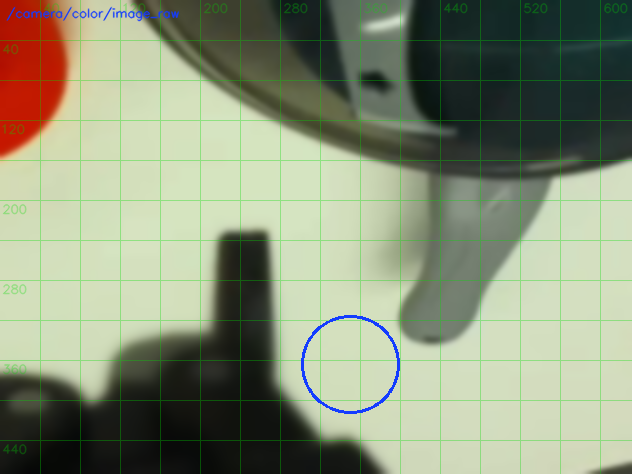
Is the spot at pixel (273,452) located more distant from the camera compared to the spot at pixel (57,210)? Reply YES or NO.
NO

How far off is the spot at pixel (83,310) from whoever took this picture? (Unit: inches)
14.3

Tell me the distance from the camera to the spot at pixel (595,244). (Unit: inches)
12.9

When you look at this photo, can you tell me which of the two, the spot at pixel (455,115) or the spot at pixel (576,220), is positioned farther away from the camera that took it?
spot at pixel (576,220)

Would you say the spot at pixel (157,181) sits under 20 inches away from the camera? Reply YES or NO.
YES

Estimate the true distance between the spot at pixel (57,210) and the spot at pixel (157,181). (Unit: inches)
1.3

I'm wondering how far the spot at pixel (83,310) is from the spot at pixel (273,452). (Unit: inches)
10.5

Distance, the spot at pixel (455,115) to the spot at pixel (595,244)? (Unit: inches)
4.6

